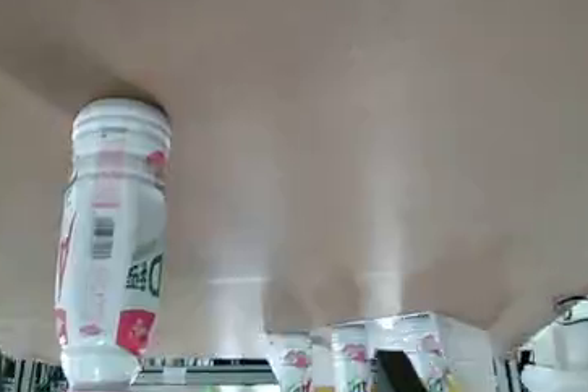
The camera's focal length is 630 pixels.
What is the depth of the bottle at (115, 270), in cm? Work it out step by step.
True size: about 6.1 cm
Opposite edges: (58, 264), (161, 275)
Apparent size = sqrt((161 - 58)^2 + (275 - 264)^2) = 104 px
Depth = focal length * true size / apparent size = 630 * 6.1 / 104 = 37.0 cm
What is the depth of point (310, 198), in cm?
56.8
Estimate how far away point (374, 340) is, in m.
1.102
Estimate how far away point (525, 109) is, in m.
0.415
